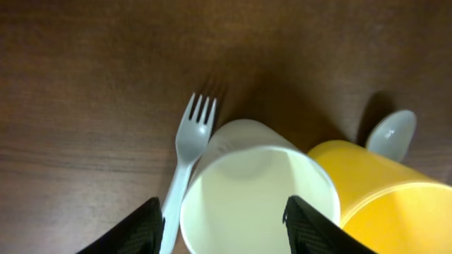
To stop the white cup @ <253, 170> from being pushed sideways into the yellow cup @ <396, 203>, which side of the white cup @ <253, 170> should a stopper go on, right or left, as the camera sees it?
Options: left | right
Answer: right
Which edge should a side-to-side scan start from, left or right, if the yellow cup @ <396, 203> is meant to come ahead of the pale grey fork @ <195, 130>?
Options: left | right
Answer: right
